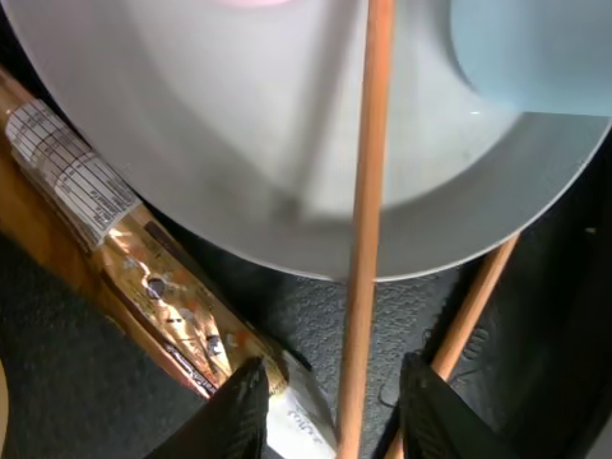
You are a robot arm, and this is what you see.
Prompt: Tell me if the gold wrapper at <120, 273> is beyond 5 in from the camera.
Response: No.

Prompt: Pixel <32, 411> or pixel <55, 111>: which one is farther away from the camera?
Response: Pixel <32, 411>.

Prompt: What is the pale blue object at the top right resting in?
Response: A round white dish

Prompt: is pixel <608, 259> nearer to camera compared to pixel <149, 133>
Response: No.

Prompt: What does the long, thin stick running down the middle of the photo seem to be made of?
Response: Wood

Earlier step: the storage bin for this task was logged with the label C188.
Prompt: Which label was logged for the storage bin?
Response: The storage bin was logged with the label C188.

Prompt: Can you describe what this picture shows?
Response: A close-up view of a round white dish holding a pale blue item, with thin brown sticks and a shiny gold wrapper on a dark surface, and black gripper fingers at the bottom edge.

